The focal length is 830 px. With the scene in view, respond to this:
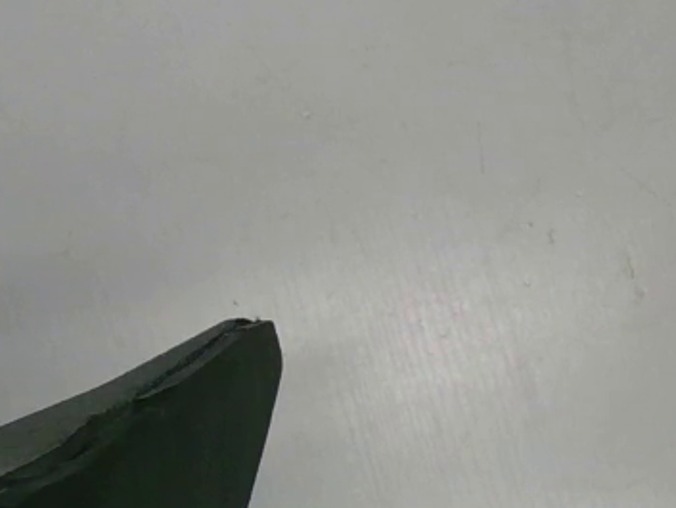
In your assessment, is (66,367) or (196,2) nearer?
(66,367)

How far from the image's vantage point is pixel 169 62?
1.159 feet

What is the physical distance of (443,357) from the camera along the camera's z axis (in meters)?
0.35

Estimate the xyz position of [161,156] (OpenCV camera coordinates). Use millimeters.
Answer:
(-67, -39, 348)

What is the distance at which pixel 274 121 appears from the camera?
1.172ft

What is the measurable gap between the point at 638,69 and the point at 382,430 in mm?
212

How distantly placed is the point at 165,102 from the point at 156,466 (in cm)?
26.1

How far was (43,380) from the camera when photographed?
0.33 meters

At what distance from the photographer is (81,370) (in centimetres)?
33.4

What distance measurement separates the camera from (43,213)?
1.111 feet

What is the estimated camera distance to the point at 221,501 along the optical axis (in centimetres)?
13.0

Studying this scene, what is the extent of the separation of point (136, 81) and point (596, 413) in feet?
0.79

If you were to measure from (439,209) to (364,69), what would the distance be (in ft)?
0.23

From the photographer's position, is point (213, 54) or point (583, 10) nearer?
point (213, 54)

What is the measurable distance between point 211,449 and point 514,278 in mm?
258

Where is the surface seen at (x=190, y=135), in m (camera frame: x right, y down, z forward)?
(-0.057, -0.048, 0.351)

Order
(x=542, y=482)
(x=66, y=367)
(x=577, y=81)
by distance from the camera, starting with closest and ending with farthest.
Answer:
(x=66, y=367) → (x=542, y=482) → (x=577, y=81)

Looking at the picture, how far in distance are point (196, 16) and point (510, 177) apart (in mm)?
148

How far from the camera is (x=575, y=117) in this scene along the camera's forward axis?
381mm

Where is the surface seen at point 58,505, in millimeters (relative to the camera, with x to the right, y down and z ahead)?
(-27, 24, 89)

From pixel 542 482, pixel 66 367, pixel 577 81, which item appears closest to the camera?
pixel 66 367

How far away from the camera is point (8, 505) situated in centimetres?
8.1

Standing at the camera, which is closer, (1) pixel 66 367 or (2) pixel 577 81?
(1) pixel 66 367
